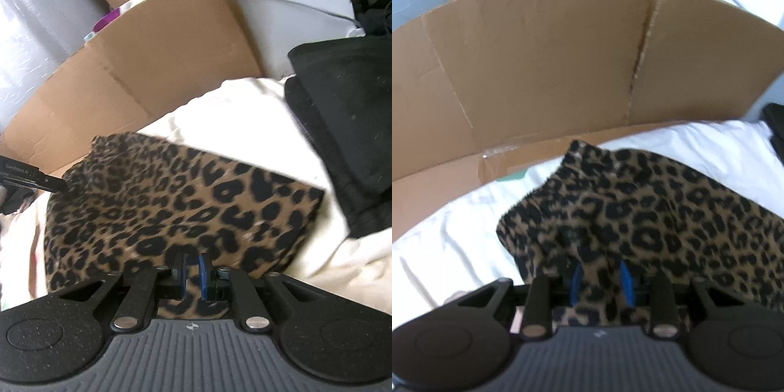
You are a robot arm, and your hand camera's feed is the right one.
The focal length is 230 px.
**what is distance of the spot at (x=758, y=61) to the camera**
I'd say 19.8 cm.

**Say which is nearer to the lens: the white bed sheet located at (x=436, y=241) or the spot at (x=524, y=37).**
The spot at (x=524, y=37) is closest.

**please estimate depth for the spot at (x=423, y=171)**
Roughly 27.8 cm.

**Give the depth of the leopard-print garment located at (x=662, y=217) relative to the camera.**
Its depth is about 20.4 cm.

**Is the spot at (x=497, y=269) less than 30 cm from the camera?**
Yes.

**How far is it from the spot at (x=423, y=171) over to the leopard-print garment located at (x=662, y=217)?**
~34.0 cm

